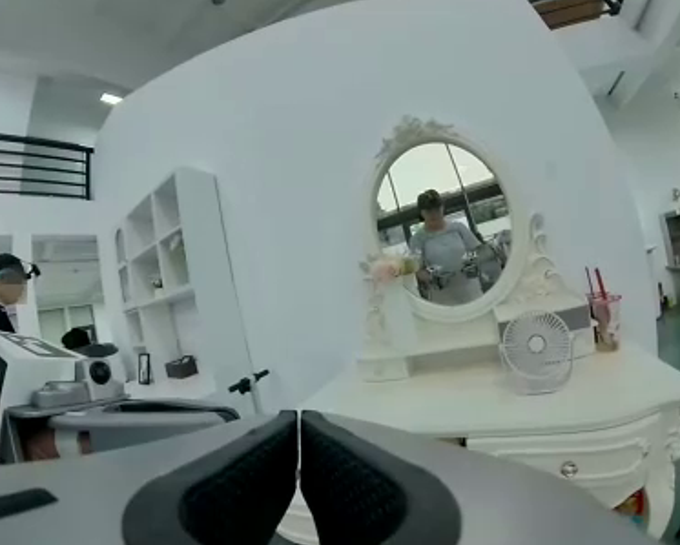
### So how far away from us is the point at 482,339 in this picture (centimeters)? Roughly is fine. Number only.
79

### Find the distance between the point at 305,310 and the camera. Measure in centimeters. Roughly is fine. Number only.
117

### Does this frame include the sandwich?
no

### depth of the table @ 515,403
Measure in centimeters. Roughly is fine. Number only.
54

